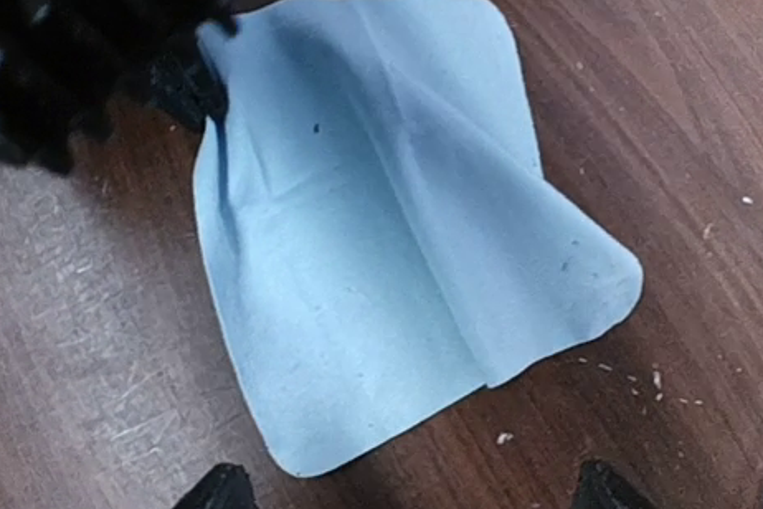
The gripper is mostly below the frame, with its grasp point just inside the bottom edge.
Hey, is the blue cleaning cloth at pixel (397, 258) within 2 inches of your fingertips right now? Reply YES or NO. NO
